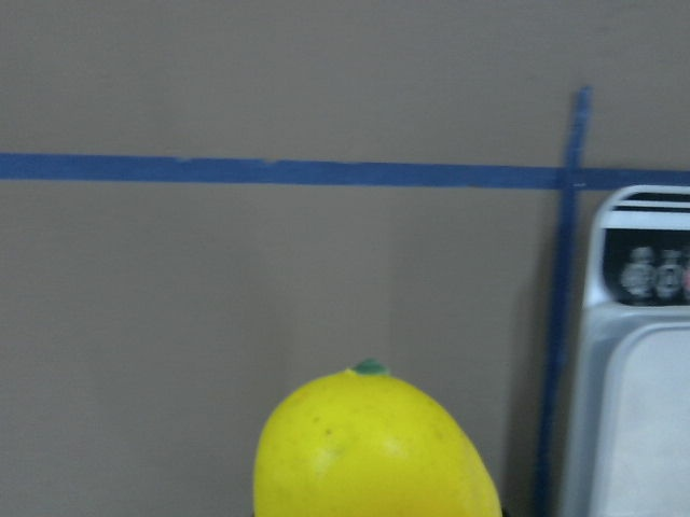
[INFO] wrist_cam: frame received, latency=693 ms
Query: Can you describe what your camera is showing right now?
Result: A yellow, fruit-like object with a green tip sits at the bottom of a grey-brown surface marked with blue lines, with part of a pale device with a black panel at the right.
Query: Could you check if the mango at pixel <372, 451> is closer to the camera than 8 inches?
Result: Yes
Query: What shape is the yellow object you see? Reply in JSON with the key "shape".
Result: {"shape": "rounded"}
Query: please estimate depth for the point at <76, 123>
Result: Around 8.1 inches
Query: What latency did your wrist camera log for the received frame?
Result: The logged latency was 693 ms.
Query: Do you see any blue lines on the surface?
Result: Yes, there are blue lines.
